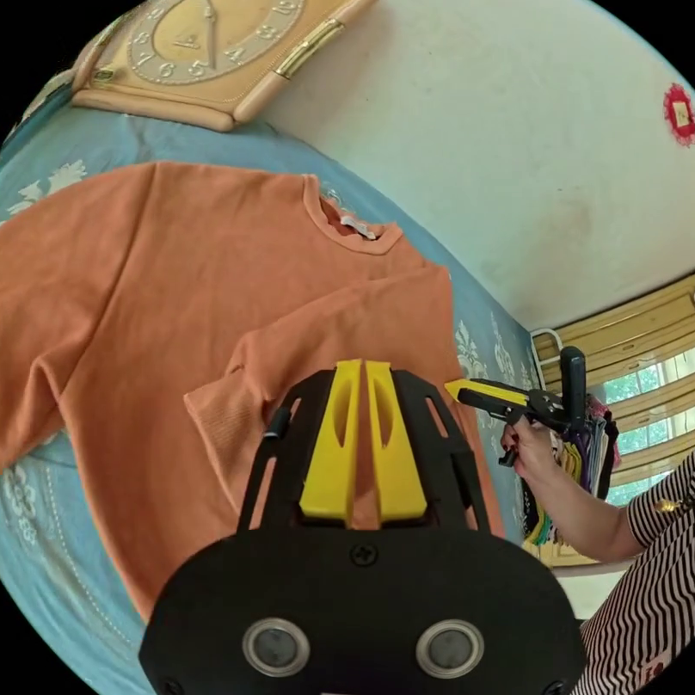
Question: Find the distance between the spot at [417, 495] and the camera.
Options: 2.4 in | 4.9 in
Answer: 2.4 in

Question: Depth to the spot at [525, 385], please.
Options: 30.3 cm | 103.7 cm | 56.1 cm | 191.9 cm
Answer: 103.7 cm

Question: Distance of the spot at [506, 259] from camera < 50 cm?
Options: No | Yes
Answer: No

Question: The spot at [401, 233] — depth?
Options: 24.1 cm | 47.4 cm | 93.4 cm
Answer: 47.4 cm

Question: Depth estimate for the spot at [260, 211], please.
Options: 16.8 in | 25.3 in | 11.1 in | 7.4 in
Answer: 11.1 in

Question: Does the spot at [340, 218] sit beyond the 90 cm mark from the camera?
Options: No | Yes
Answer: No

